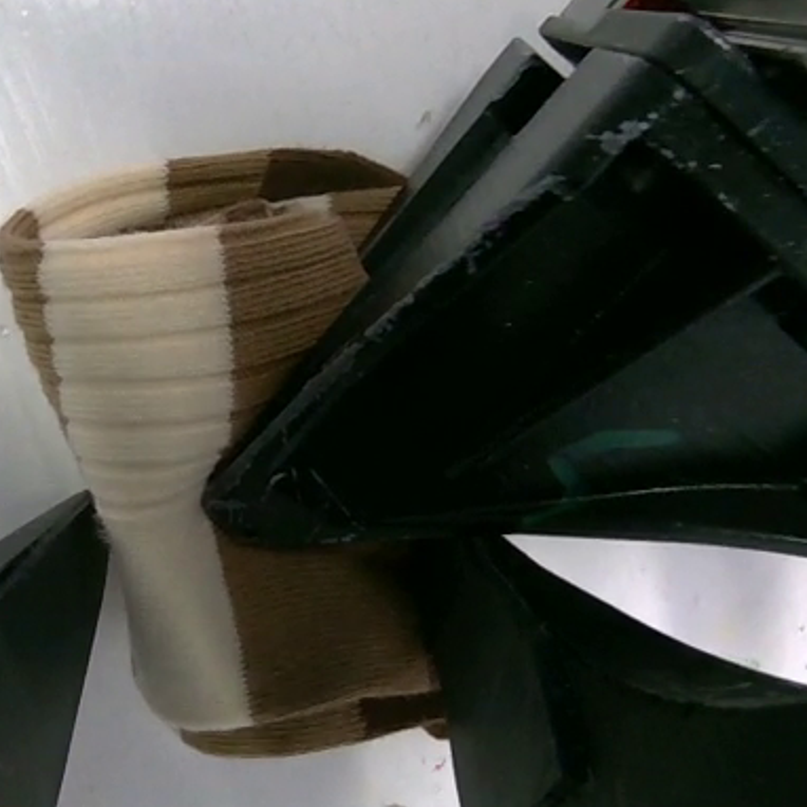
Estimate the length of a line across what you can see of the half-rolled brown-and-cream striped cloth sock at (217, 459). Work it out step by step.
Real size ≈ 9.7 cm
Edge pixels: (195, 160), (239, 754)
Apparent size = √((239 − 195)² + (754 − 160)²) = 596 px
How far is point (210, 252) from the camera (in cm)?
10.9
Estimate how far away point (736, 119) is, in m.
0.074
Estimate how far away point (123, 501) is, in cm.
12.4
